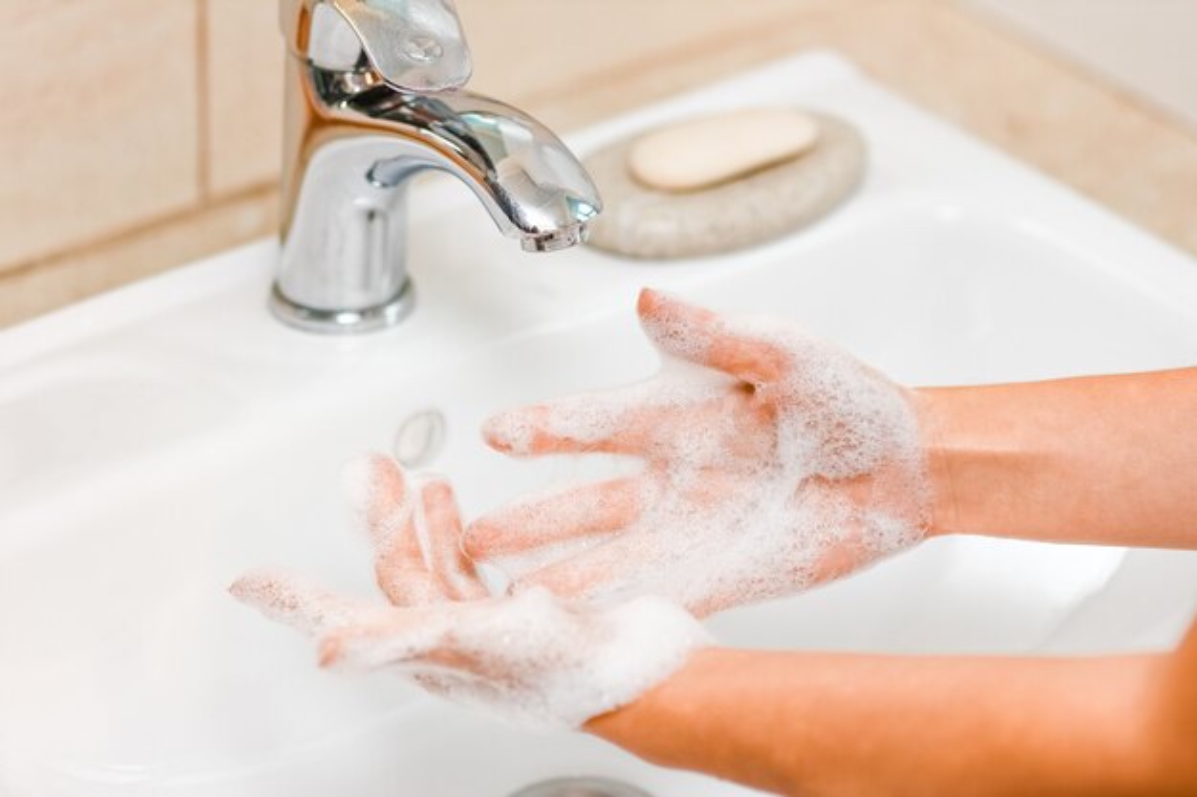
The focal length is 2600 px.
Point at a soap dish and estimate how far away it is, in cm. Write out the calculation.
Location: (723, 201)
Opposite edges: (591, 226), (863, 172)
Size in pixels = √((863 - 591)² + (226 - 172)²) = 277 px
Actual size ≈ 12.0 cm
Distance from the camera = focal length × actual size / size in pixels = 2600 × 12.0 / 277 = 112.6 cm
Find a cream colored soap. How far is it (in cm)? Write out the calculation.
Location: (719, 148)
Opposite edges: (628, 167), (817, 127)
Size in pixels = √((817 - 628)² + (167 - 127)²) = 193 px
Actual size ≈ 8.5 cm
Distance from the camera = focal length × actual size / size in pixels = 2600 × 8.5 / 193 = 114.5 cm
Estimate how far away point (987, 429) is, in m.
0.99
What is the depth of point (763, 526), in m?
0.99
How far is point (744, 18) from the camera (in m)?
1.28
